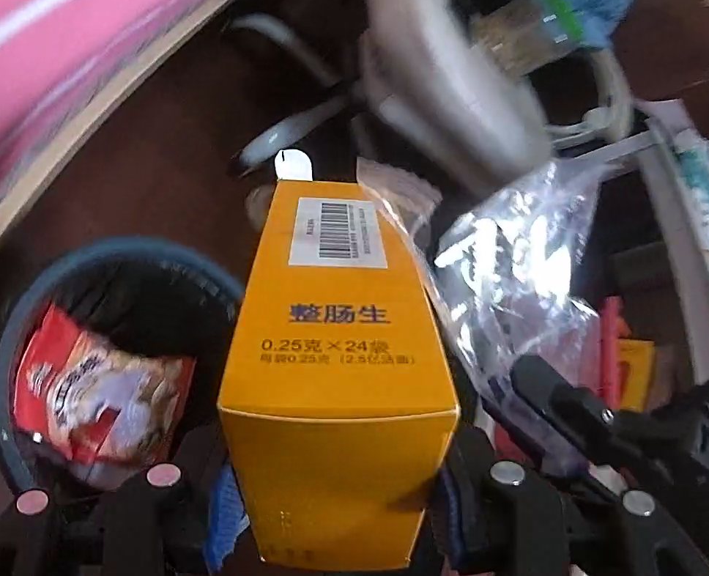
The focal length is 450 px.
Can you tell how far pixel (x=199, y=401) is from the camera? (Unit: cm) Maybe 46.9 cm.
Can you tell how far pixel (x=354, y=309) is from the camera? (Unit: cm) Maybe 9.9 cm.
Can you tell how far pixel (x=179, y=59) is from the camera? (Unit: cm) Maybe 78.0 cm.
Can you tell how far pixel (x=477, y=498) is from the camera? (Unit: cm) Maybe 7.6 cm.
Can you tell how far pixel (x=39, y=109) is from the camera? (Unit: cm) Maybe 20.8 cm.
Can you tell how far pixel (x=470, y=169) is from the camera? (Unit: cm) Maybe 72.7 cm.
